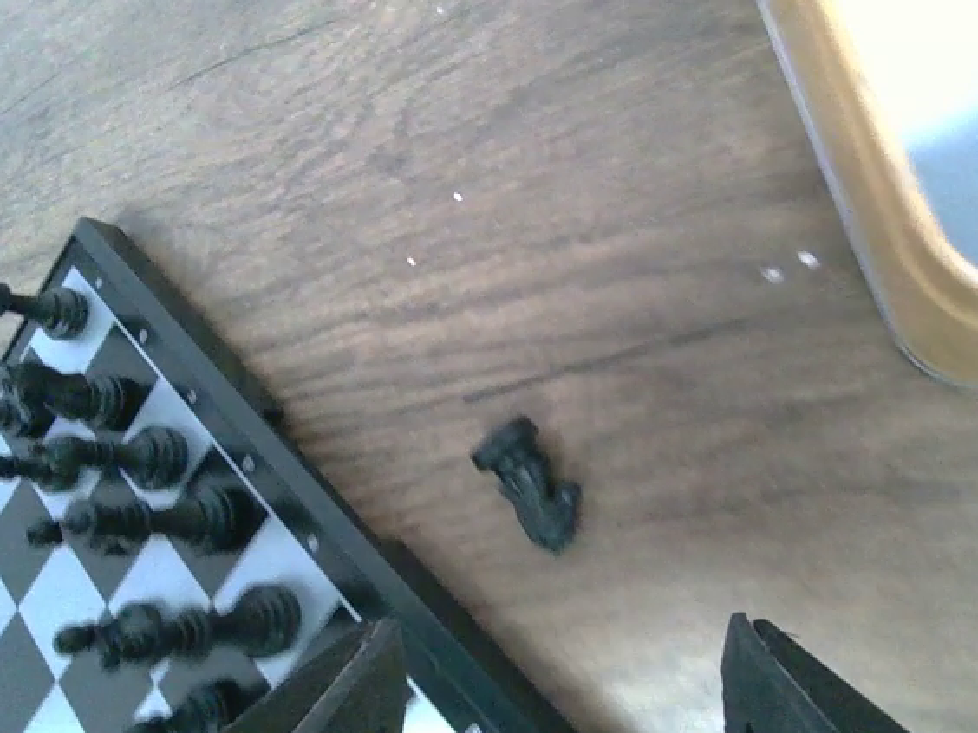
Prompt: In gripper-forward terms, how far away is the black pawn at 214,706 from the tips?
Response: approx. 5.3 cm

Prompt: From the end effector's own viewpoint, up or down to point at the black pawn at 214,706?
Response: down

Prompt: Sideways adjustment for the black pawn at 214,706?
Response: 9.0 cm left

